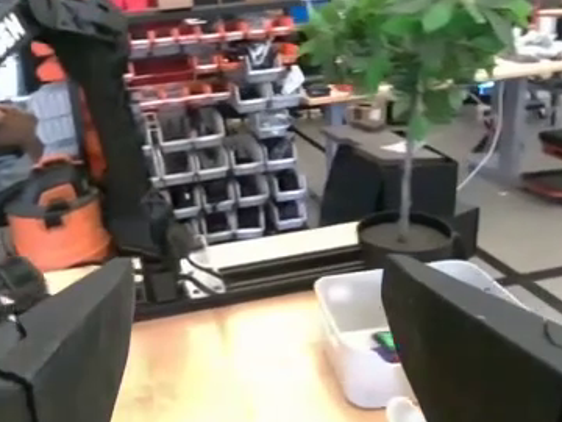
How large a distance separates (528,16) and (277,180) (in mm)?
1935

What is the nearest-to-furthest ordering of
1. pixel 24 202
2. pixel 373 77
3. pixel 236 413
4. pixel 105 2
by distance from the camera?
pixel 105 2 → pixel 236 413 → pixel 373 77 → pixel 24 202

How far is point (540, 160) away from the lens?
3387 mm

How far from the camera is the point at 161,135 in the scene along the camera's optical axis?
88.12 inches

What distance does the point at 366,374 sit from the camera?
513mm

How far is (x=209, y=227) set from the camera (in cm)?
245.0

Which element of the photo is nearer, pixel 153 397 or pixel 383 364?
pixel 383 364

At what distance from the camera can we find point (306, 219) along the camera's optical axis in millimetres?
2556

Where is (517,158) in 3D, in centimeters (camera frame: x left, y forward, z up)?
(-143.4, 332.4, 32.7)

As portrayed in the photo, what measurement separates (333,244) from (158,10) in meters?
1.601

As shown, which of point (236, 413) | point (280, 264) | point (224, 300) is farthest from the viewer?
point (280, 264)

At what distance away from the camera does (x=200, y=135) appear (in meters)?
2.301

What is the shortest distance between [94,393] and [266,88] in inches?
89.02

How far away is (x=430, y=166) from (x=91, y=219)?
146.2 cm

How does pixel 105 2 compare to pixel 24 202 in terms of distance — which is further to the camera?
pixel 24 202

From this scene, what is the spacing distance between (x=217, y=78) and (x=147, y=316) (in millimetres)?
1751

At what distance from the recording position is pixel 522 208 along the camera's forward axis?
2984 mm

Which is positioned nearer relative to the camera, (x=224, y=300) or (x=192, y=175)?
(x=224, y=300)

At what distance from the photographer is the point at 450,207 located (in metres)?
1.887

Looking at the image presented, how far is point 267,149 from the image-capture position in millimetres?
2408

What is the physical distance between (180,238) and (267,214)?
6.024 ft

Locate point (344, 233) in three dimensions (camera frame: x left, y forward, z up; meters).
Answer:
(-0.102, 0.879, -0.037)

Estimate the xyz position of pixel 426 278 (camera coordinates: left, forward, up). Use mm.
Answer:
(-26, 96, -12)
